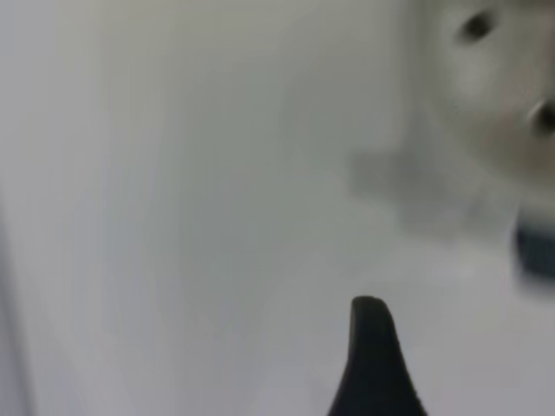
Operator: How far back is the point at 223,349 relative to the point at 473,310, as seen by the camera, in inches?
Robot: 3.2 inches
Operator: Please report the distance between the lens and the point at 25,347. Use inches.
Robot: 16.3 inches
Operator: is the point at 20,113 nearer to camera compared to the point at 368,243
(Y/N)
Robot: N
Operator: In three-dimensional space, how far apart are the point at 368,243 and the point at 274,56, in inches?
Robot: 3.8 inches
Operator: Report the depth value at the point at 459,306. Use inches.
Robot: 9.8 inches
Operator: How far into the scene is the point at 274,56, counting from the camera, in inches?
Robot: 9.3 inches
